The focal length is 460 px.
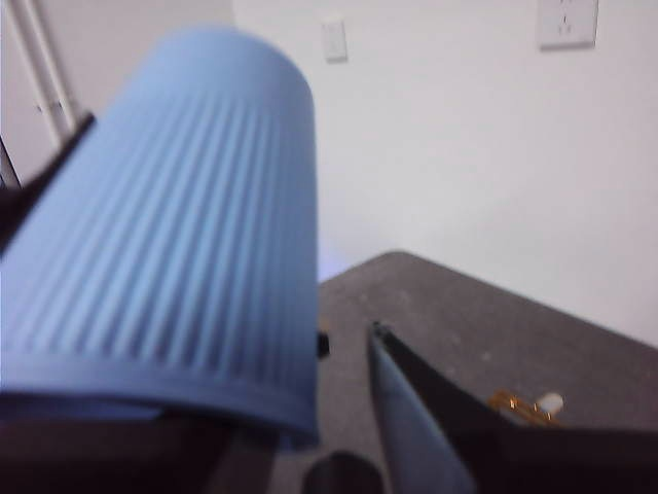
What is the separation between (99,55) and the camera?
1289mm

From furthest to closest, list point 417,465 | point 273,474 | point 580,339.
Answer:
point 580,339 → point 273,474 → point 417,465

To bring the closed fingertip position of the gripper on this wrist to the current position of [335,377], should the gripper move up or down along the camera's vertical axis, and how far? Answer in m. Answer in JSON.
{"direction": "down", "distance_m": 0.193}

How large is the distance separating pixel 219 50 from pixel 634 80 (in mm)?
687

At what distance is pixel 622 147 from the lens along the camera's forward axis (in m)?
0.67

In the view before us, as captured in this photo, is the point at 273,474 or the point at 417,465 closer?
the point at 417,465

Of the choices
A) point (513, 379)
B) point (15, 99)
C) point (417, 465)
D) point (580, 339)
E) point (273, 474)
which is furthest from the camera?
point (15, 99)

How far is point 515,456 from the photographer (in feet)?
0.18

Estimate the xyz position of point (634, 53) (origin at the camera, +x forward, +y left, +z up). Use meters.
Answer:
(0.607, -0.390, 0.252)

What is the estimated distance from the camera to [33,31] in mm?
1256

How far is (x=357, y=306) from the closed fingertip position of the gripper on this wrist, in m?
0.82

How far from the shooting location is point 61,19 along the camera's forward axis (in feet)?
4.09

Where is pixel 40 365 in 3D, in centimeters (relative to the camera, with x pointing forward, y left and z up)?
(6.1, 3.9, -1.6)

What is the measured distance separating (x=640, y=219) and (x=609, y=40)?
0.26 meters

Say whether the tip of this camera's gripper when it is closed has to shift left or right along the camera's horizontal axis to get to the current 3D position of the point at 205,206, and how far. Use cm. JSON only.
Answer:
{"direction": "left", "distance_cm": 2.3}

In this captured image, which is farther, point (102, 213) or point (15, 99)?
point (15, 99)

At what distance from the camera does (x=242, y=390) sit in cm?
6.8

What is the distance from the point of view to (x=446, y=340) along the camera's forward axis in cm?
81.9

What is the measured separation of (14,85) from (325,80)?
0.90 metres

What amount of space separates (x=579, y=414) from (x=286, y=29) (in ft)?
3.42

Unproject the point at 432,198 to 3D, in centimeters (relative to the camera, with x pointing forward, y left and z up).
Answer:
(99.7, -20.5, 10.2)

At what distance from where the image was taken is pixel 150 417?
2.81 inches

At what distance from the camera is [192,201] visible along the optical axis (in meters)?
0.08

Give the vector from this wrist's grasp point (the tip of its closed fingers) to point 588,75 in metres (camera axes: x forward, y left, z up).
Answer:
(0.532, -0.359, 0.269)

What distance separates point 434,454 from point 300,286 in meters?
0.04

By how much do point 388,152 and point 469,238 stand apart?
0.877 feet

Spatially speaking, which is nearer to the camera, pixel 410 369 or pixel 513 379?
pixel 410 369
